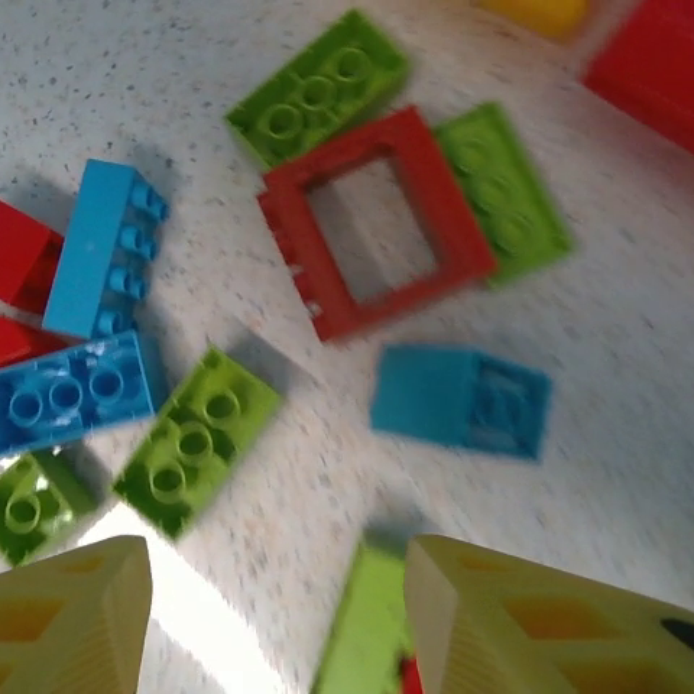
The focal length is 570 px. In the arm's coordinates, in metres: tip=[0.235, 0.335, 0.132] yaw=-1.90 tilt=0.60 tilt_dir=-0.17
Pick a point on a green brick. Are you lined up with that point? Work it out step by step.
Green brick: pixel (197, 441)
Where the gripper would land if lowered straight down: (311, 488)
Gap right in the image: about -0.039 m
Gap up in the image: about 0.018 m
Image right, in the arm's axes = (cos(yaw), sin(yaw)) = (cos(-1.90), sin(-1.90)) = (-0.323, -0.946)
Image up, in the arm's axes = (-sin(yaw), cos(yaw)) = (0.946, -0.323)
Move = gap right * image right + gap up * image up = -0.039 * (-0.323, -0.946) + 0.018 * (0.946, -0.323) = (0.030, 0.031) m
Target = tip + move = (0.235, 0.335) + (0.030, 0.031) = (0.265, 0.366) m
Length of the move = sqrt(0.030^2 + 0.031^2) = 0.043 m
Lined up (within 0.02 m)? 0.043 >= 0.02, so no
